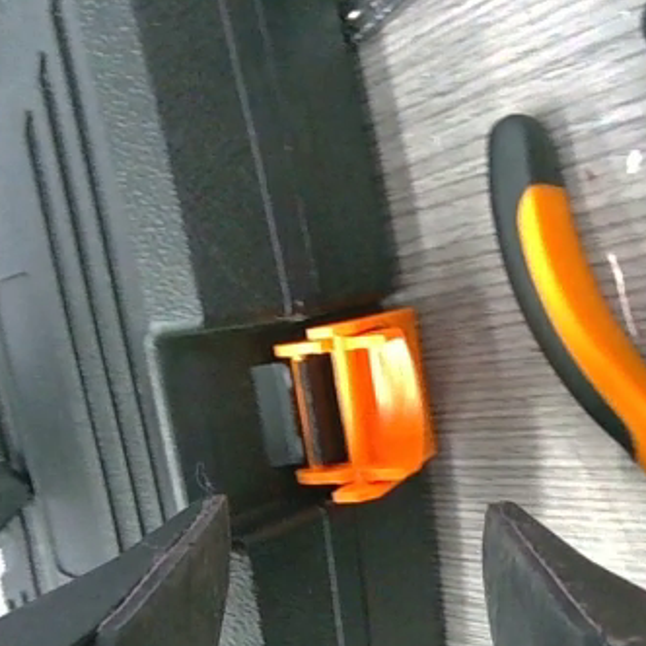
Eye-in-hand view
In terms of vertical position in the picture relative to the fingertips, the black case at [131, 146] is further up.
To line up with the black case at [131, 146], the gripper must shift left.
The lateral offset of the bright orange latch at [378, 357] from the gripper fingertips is 0.5 cm to the right.
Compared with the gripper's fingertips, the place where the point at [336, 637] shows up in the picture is lower.
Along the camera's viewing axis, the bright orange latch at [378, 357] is 15.6 cm out.
